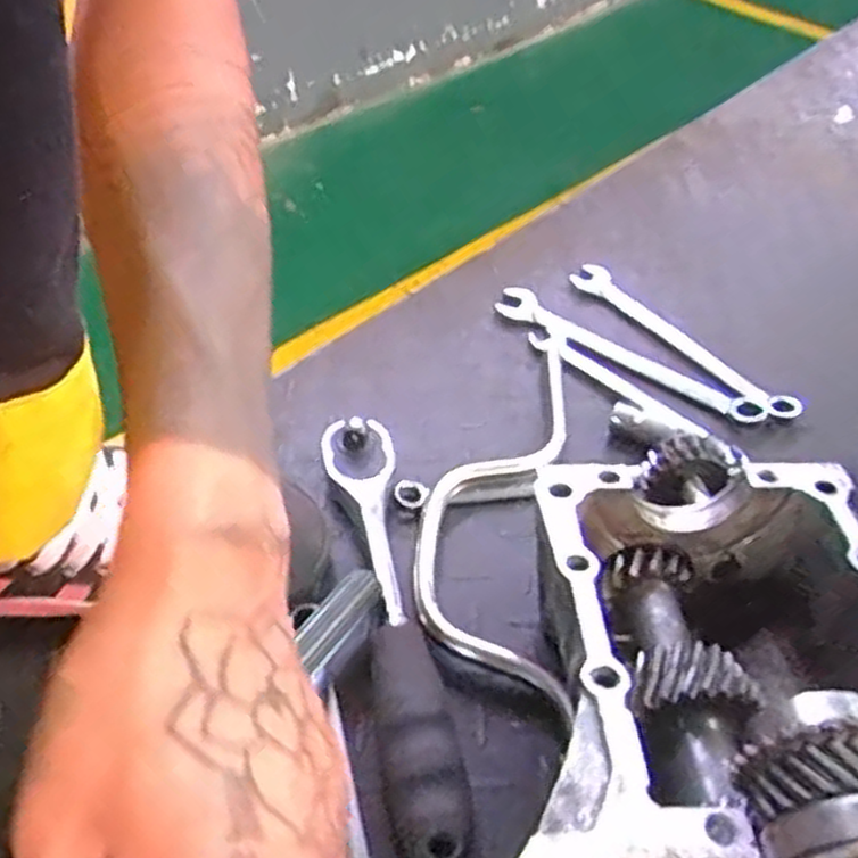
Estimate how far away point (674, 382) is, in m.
0.583
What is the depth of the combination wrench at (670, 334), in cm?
60.7
